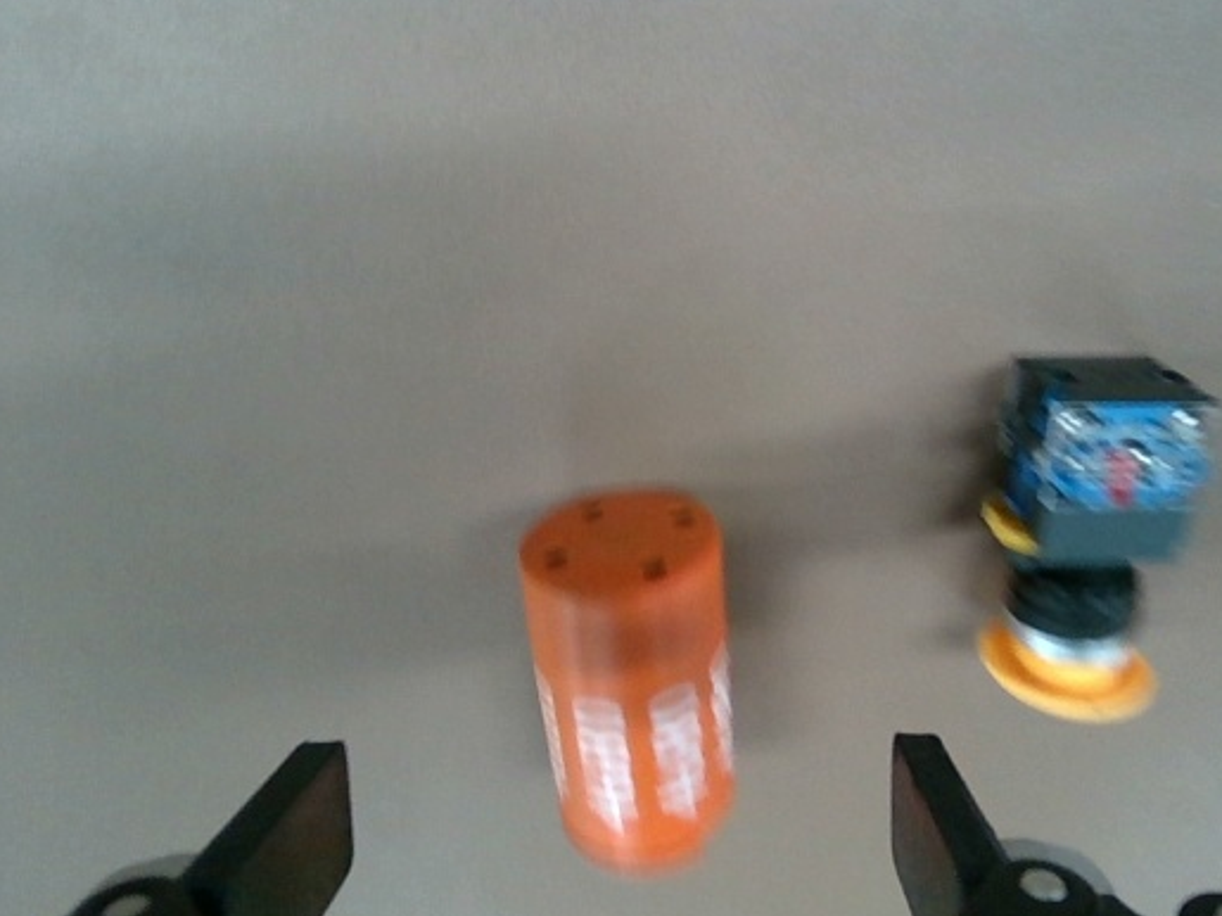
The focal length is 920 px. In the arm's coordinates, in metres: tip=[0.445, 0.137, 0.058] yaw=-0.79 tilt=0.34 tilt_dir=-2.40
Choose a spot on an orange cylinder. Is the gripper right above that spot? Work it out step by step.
Orange cylinder: pixel (629, 682)
Going straight down, the gripper lands at: (635, 649)
Gap right in the picture ≈ -0.001 m
Gap up in the picture ≈ -0.008 m
Picture right, in the arm's axes = (cos(yaw), sin(yaw)) = (cos(-0.79), sin(-0.79)) = (0.704, -0.710)
Picture up, in the arm's axes = (-sin(yaw), cos(yaw)) = (0.710, 0.704)
Move = gap right × picture right + gap up × picture up = -0.001 × (0.704, -0.710) + (-0.008) × (0.710, 0.704) = (-0.006, -0.005) m
Target = tip + move = (0.445, 0.137) + (-0.006, -0.005) = (0.439, 0.132) m
Length of the move = √((-0.006)² + (-0.005)²) = 0.008 m
Lined up (within 0.02 m)? 0.008 < 0.02, so yes
